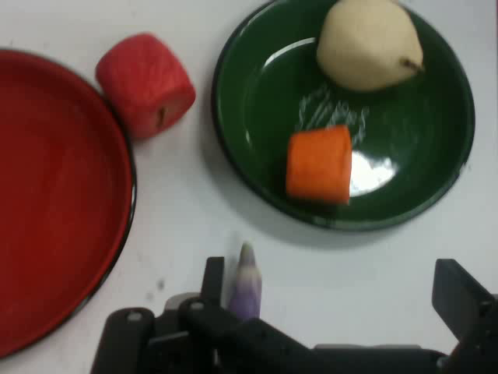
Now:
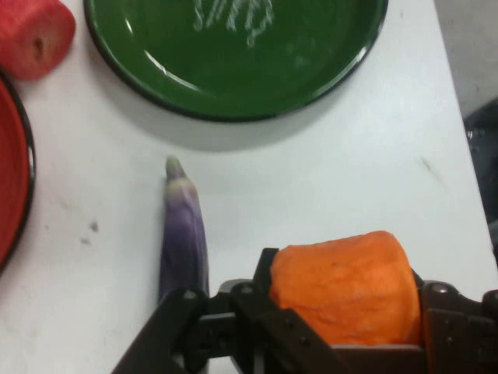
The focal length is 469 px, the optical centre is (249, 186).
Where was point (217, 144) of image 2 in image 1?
[289, 236]
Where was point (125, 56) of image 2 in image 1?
[233, 141]
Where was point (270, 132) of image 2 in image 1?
[338, 238]
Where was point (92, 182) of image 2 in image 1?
[172, 241]
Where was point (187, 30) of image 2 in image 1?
[288, 129]
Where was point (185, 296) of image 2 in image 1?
on the gripper
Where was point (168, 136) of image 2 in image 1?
[248, 217]
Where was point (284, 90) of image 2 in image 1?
[360, 205]
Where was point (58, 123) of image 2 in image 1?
[156, 180]
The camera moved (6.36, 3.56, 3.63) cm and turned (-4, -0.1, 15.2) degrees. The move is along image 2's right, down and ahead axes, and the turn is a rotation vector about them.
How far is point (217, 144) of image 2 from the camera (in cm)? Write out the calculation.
In image 1: (289, 236)
Lens distortion: small
Corrected for the turn = (289, 236) rotated by (4, 0.1, -15.2) degrees = (297, 191)
Shift in x = 297 − 217 = 80 px
Pixels from centre = 297 − 249 = 48 px
Depth = (focal length × move right − pixels from centre × move ahead) ÷ shift = (469 × 6.36 − 48 × 3.63) ÷ 80 = (2982.84 − 174.24) ÷ 80 = 2808.6 ÷ 80 = 35.1 cm
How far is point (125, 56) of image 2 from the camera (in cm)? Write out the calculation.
In image 1: (233, 141)
Lens distortion: small
Corrected for the turn = (233, 141) rotated by (4, 0.1, -15.2) degrees = (218, 114)
Shift in x = 218 − 125 = 93 px
Pixels from centre = 218 − 249 = -31 px
Depth = (focal length × move right − pixels from centre × move ahead) ÷ shift = (469 × 6.36 − (-31) × 3.63) ÷ 93 = (2982.84 − (-112.53)) ÷ 93 = 3095.37 ÷ 93 = 33.3 cm
